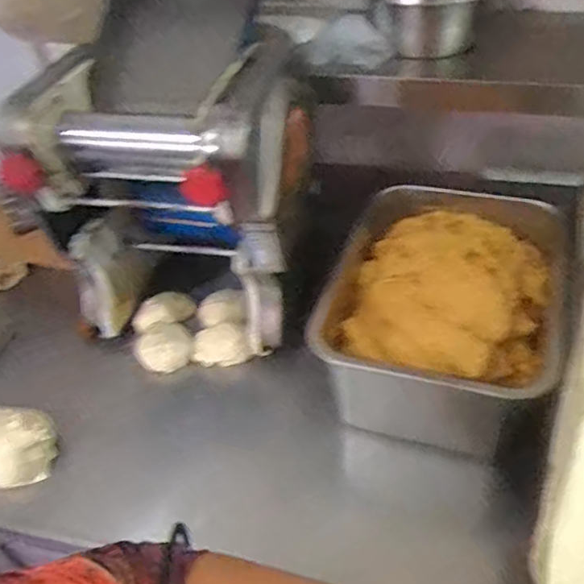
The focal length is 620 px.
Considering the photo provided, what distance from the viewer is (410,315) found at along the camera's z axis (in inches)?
26.47

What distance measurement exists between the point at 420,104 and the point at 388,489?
61.8cm

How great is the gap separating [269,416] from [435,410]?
0.744 feet

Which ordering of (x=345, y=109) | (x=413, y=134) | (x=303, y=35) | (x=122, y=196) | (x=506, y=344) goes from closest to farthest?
(x=506, y=344)
(x=122, y=196)
(x=303, y=35)
(x=345, y=109)
(x=413, y=134)

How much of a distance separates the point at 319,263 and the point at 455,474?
12.63 inches

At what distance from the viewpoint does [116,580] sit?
1.088 ft

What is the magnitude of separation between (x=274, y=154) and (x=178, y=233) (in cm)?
26.2

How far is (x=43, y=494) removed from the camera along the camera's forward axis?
2.702 feet

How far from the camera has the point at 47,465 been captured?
0.751 meters

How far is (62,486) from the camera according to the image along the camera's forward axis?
832 mm

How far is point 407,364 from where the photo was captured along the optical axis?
65.0 cm

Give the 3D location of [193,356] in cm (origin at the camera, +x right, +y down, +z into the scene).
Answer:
(-13.3, 8.7, 84.4)

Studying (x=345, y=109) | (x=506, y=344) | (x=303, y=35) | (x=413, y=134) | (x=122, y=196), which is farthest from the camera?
(x=413, y=134)

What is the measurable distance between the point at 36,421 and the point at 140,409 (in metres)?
0.147

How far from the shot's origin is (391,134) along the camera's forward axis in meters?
1.065

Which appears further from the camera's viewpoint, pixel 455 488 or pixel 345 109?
pixel 345 109

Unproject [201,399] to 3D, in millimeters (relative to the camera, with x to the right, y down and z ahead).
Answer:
(-122, 145, 844)

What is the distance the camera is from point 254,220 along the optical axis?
664mm

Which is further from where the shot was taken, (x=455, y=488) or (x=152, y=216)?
(x=152, y=216)

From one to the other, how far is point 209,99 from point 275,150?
0.275 ft

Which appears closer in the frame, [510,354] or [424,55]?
[510,354]

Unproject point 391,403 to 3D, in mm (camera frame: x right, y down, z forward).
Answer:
(120, 135, 740)

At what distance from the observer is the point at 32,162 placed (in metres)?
0.685
